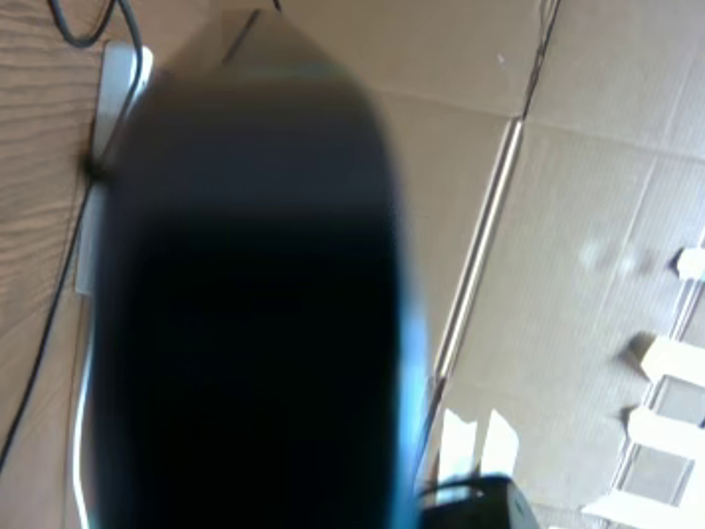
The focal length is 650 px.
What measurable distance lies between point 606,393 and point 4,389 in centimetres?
88.1

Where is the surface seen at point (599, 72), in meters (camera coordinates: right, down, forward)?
(0.322, -0.255, 0.922)

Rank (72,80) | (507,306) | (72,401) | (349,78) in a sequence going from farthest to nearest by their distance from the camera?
(507,306)
(349,78)
(72,401)
(72,80)

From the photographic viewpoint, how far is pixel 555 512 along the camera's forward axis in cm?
106.9

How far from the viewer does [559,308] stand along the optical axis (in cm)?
99.3

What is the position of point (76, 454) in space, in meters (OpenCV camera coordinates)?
(-0.272, 0.187, 0.595)

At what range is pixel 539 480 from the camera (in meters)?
1.05

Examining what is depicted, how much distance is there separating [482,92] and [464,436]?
51.6cm

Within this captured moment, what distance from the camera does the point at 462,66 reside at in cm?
91.1

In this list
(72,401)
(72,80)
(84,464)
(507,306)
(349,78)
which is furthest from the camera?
(507,306)

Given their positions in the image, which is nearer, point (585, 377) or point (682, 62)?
point (682, 62)

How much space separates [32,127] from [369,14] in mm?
616

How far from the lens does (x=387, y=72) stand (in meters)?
0.91

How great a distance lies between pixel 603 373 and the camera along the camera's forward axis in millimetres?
1018

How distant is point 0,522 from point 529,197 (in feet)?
2.55

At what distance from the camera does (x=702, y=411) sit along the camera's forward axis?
3.401ft

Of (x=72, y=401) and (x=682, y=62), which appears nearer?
(x=72, y=401)

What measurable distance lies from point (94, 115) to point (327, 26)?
492 mm

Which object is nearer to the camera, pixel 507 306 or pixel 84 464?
pixel 84 464

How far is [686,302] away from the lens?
998 millimetres

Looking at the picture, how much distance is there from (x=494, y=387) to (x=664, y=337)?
0.822 feet

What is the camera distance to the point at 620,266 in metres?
0.98

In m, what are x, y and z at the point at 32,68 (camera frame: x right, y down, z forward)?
(-0.185, -0.114, 0.353)
